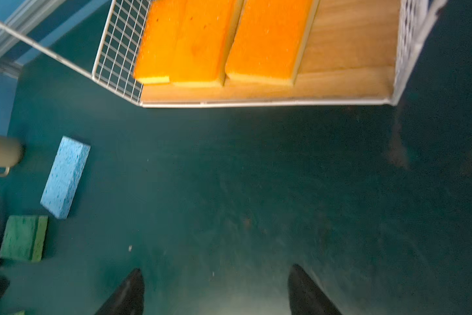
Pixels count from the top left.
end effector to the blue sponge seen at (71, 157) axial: 0.278 m
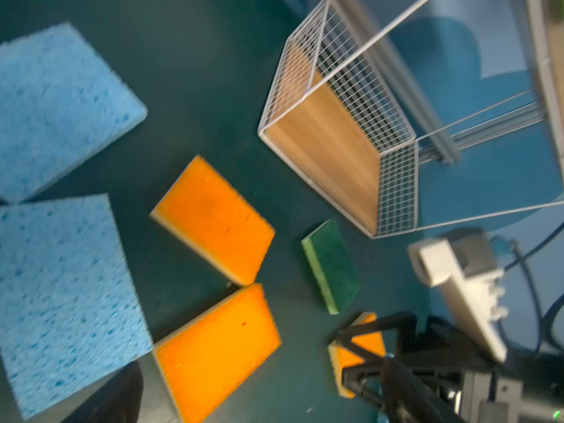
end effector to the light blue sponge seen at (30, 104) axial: 0.114 m
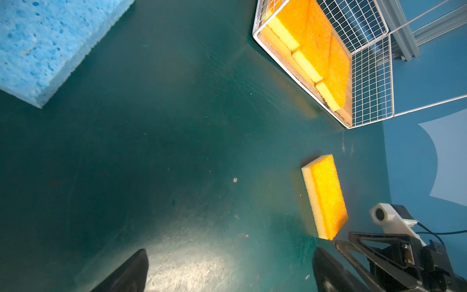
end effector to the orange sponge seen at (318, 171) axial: 0.150 m
